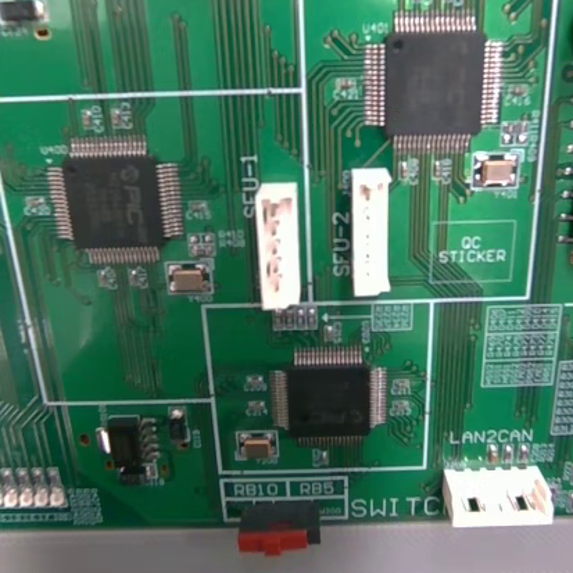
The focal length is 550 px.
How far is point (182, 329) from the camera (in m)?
0.06
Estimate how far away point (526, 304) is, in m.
0.06
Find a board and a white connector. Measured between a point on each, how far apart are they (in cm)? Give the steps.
Board: pixel (229, 35), depth ≈ 5.3 cm
White connector: pixel (484, 497), depth ≈ 6.8 cm
Difference in the image plane ≈ 6.0 cm
Depth difference = 6.8 − 5.3 = 1.5 cm
Distance = √(difference in the image plane² + depth difference²) = √(6.0² + 1.5²) = 6.2 cm
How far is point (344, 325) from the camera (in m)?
0.06
